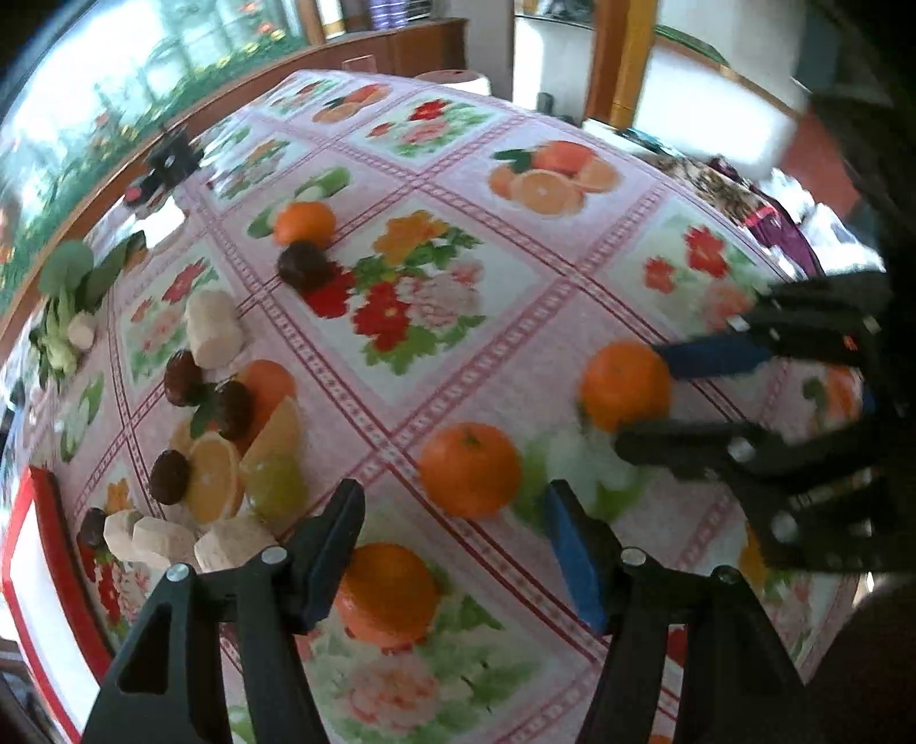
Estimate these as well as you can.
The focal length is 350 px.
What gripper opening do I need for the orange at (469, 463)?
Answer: About 3.2 cm, judging by the image.
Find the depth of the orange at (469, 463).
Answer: About 10.4 cm.
